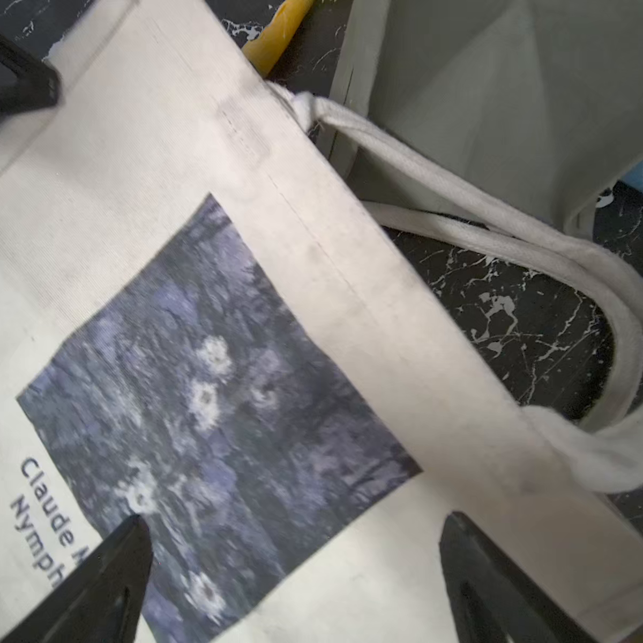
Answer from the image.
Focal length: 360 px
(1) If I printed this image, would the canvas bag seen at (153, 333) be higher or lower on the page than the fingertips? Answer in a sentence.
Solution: The canvas bag seen at (153, 333) is higher in the image.
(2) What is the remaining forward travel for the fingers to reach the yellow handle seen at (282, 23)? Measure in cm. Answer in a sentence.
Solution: Along the gripper's pointing direction, the yellow handle seen at (282, 23) lies ahead of the fingertips by 27.3 centimeters.
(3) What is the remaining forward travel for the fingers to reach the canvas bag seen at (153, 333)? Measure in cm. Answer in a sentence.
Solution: Along the gripper's pointing direction, the canvas bag seen at (153, 333) lies ahead of the fingertips by 9.1 centimeters.
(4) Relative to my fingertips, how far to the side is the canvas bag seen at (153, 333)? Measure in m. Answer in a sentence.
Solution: Taken left-right from the claw, the canvas bag seen at (153, 333) is located 0.071 meters to the left.
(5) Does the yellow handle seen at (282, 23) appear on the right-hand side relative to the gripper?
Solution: no
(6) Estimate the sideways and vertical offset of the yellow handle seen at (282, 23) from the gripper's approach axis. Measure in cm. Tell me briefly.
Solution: Go 1.5 centimeters to the left and 15.7 centimeters up.
